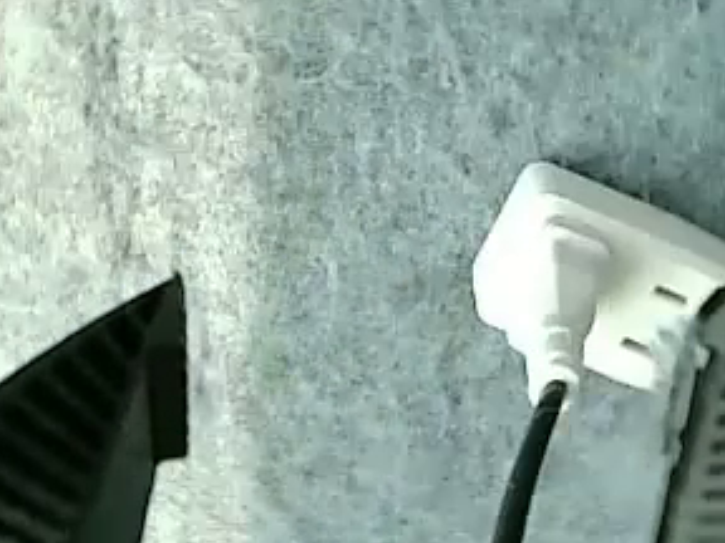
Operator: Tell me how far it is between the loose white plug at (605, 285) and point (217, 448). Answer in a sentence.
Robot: They're about 10.0 centimeters apart.
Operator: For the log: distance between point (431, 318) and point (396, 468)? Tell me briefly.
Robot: ~3.9 centimeters
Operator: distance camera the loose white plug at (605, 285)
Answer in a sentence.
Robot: I'd say 21.7 centimeters.
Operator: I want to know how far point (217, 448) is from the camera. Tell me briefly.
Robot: 26.6 centimeters from the camera.
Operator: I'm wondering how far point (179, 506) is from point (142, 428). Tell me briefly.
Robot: Around 16.5 centimeters, point to point.
